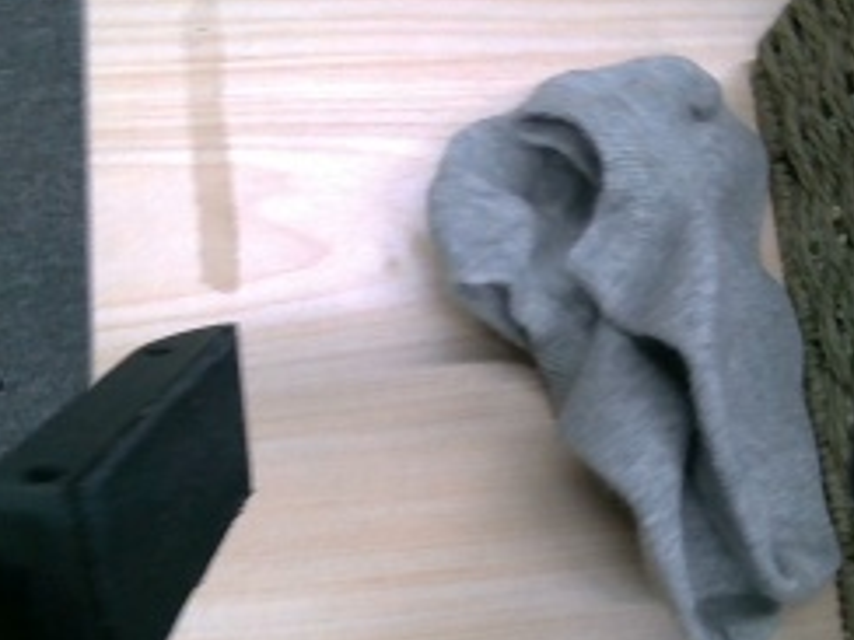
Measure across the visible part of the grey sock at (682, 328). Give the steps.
Actual size ≈ 14.1 cm
Endpoints: (529, 103), (838, 557)
Size in pixels = sqrt((838 - 529)^2 + (557 - 103)^2) = 549 px
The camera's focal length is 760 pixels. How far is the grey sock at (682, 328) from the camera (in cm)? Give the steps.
Depth = focal length * actual size / size in pixels = 760 * 14.1 / 549 = 19.5 cm
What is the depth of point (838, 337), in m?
0.190
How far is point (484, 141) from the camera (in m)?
0.196
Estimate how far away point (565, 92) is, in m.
0.187
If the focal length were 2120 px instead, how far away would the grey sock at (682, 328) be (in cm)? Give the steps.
Depth = focal length * actual size / size in pixels = 2120 * 14.1 / 549 = 54.4 cm
